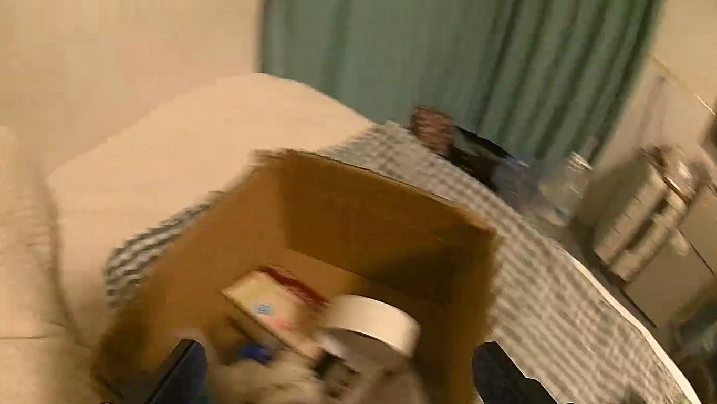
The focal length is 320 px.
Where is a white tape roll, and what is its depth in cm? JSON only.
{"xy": [376, 327], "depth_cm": 23.4}
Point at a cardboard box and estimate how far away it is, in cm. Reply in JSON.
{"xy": [299, 337], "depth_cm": 27.3}
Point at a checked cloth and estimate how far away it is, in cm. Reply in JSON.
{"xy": [560, 337], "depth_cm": 34.6}
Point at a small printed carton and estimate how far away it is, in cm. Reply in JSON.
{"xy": [267, 306], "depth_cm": 29.6}
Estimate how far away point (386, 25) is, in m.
0.945
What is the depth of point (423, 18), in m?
1.025
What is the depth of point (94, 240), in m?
0.369
